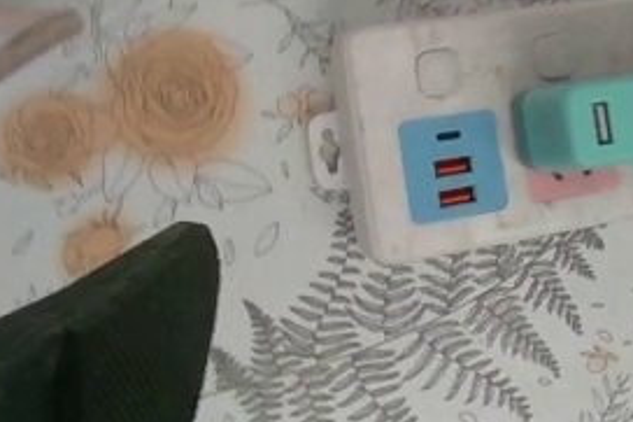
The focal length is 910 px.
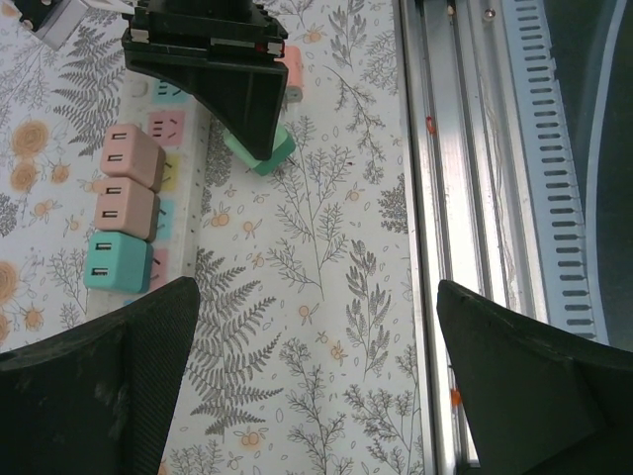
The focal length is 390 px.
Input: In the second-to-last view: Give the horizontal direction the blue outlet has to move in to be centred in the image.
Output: left
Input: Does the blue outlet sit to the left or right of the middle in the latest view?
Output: left
